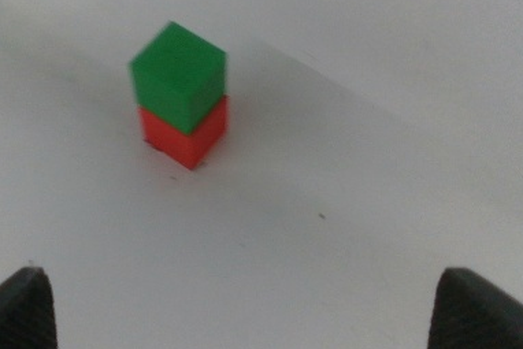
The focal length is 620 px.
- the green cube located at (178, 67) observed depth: 42.8 cm
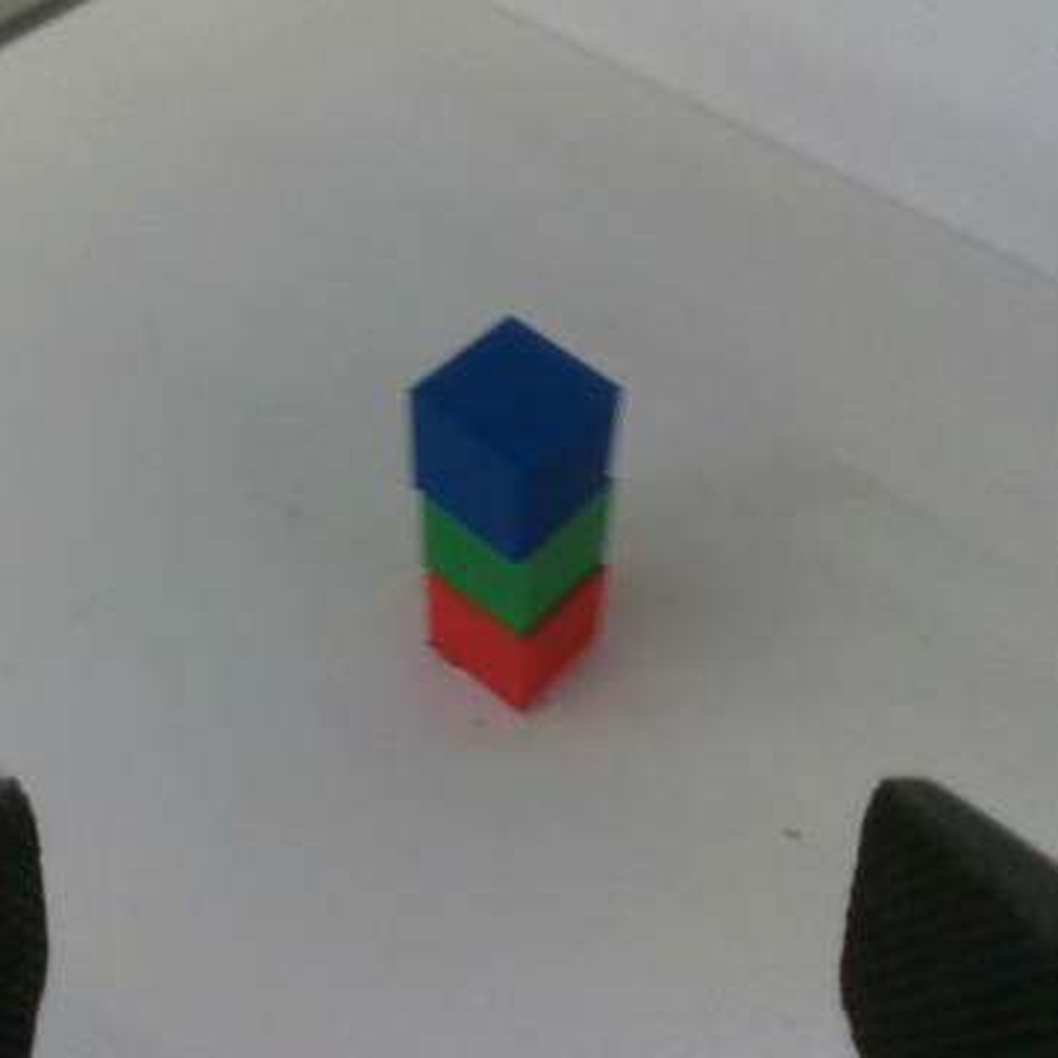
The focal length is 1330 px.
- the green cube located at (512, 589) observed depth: 46.1 cm
